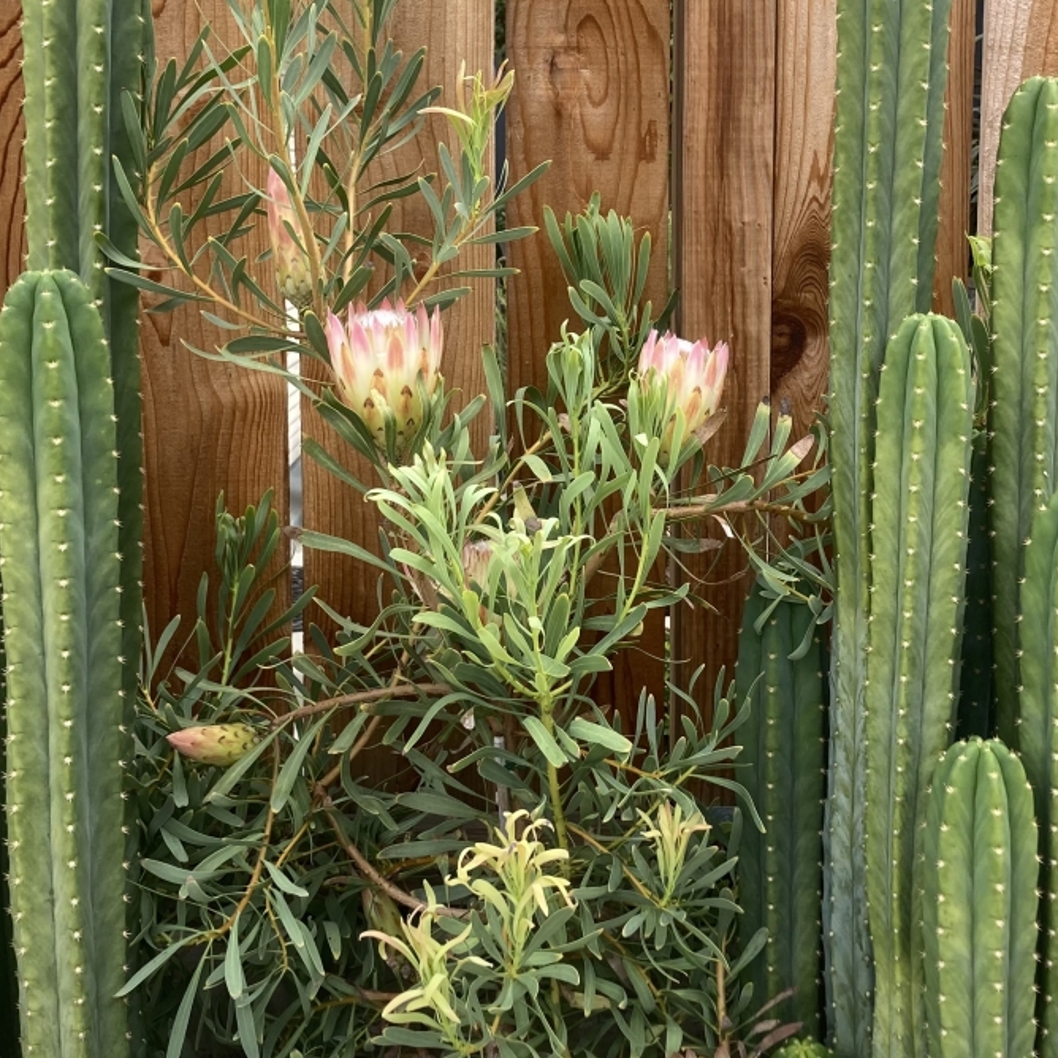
Q1. open gripper how much for the pink protea flower at [387, 363]? (Unit: m) Use a full sentence.
A1. The span of the pink protea flower at [387, 363] from edge to edge is 0.09 metres.

Q2. depth of the pink protea flower at [387, 363]
(Unit: m) Use a full sentence.
A2. From where the picture was taken, the pink protea flower at [387, 363] is about 1.31 metres away.

